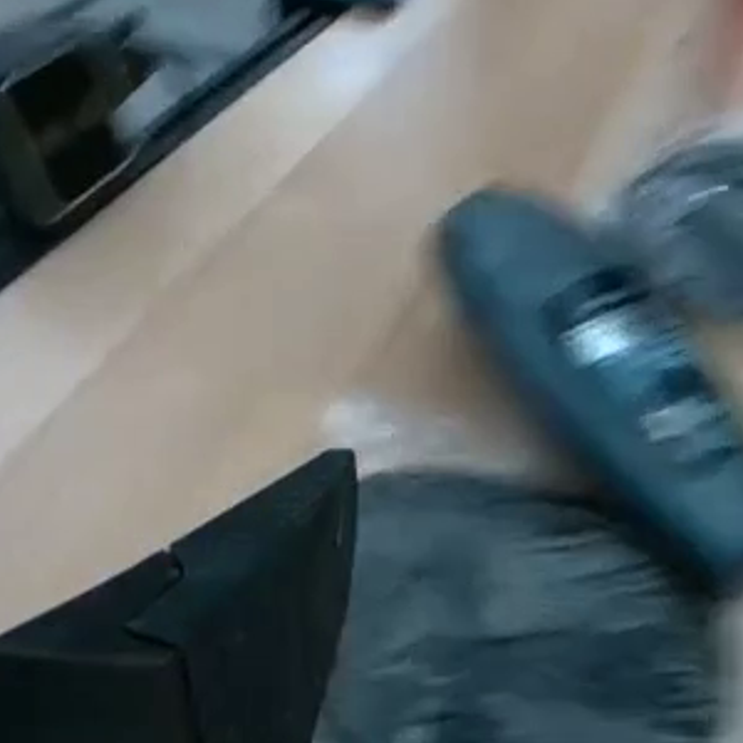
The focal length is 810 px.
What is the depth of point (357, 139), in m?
0.298
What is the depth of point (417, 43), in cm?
36.0
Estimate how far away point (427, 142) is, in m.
0.300
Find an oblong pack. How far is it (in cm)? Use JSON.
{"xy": [595, 377], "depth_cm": 17.1}
